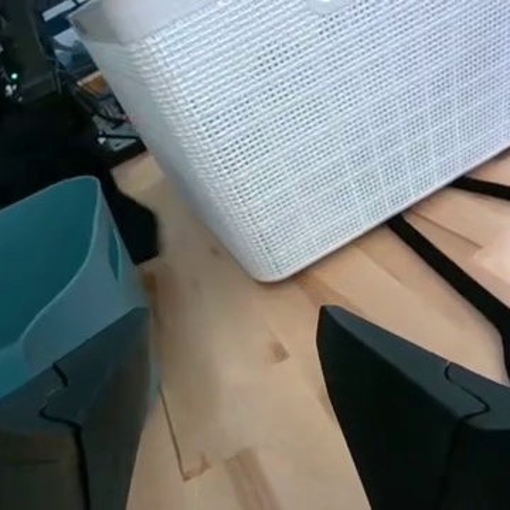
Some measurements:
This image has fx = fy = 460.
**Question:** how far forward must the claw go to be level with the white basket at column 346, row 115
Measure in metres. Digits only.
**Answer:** 0.211

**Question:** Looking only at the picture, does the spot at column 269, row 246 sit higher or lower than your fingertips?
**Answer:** higher

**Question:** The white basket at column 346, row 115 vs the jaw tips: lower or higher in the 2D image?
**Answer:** higher

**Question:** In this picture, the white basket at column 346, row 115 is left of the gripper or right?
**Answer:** right

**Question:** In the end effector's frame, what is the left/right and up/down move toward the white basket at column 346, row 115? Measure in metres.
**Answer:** right 0.082 and up 0.037

